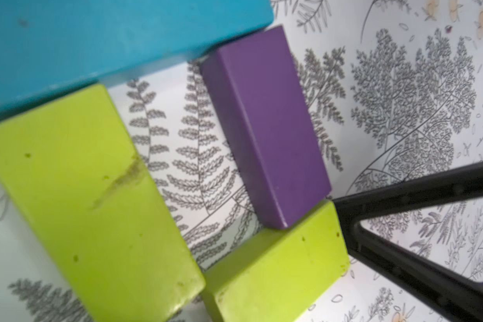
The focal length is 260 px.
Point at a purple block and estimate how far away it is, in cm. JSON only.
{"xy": [249, 73], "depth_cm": 8.3}
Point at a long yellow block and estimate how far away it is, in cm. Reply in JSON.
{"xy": [62, 158], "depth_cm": 6.1}
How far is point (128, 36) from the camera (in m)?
0.066
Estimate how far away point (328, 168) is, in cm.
12.3
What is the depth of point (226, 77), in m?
0.081
